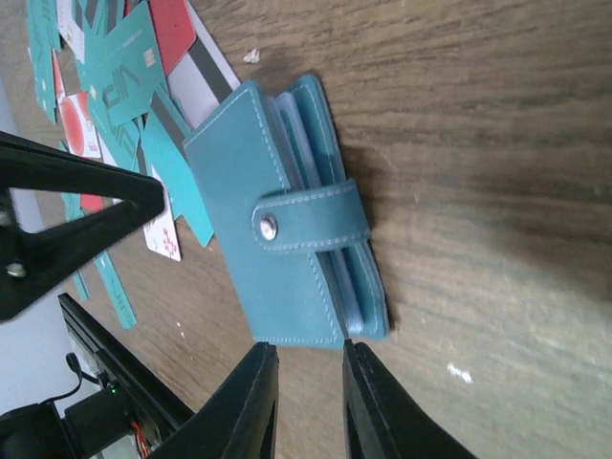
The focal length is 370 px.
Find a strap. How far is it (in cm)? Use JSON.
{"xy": [323, 219], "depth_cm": 12.7}
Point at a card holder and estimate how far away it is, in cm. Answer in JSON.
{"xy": [292, 231], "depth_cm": 13.4}
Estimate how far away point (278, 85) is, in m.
0.152
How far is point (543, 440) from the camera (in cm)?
11.5
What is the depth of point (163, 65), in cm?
20.8
